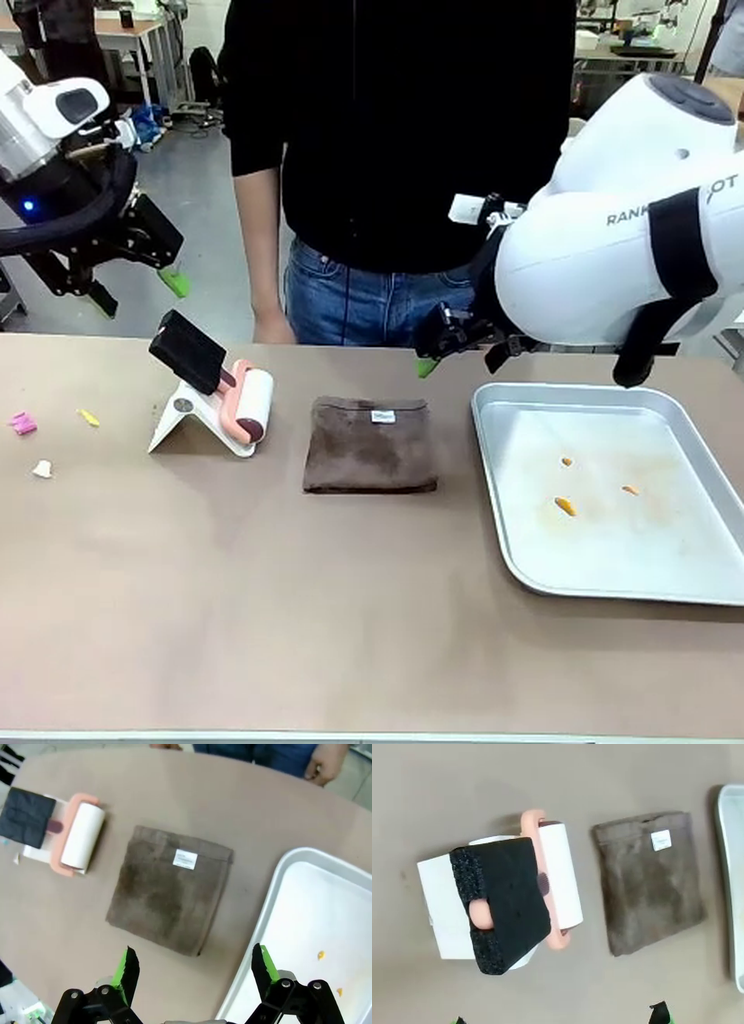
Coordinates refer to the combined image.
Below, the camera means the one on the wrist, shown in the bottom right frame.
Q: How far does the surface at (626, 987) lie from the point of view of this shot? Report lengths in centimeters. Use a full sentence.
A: In camera coordinates, the surface at (626, 987) has a depth of 41.5 centimeters.
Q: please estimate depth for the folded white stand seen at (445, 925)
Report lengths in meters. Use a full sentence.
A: The z-distance from the camera to the folded white stand seen at (445, 925) is 0.301 meters.
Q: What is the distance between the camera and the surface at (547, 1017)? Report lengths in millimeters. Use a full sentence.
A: The range from the camera to the surface at (547, 1017) is 368 millimeters.
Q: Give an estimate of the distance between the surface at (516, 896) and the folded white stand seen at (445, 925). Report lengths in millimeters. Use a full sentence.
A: The direct distance between the surface at (516, 896) and the folded white stand seen at (445, 925) works out to 121 millimeters.
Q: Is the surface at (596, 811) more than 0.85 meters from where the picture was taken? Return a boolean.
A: False
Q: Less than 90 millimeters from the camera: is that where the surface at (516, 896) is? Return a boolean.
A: False
